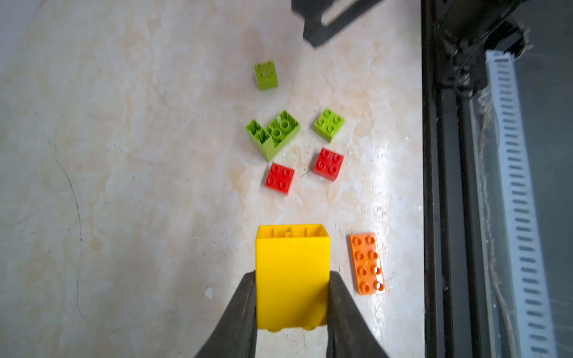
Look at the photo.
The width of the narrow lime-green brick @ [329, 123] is 1.3 in.
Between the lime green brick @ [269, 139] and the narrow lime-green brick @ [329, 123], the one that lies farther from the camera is the narrow lime-green brick.
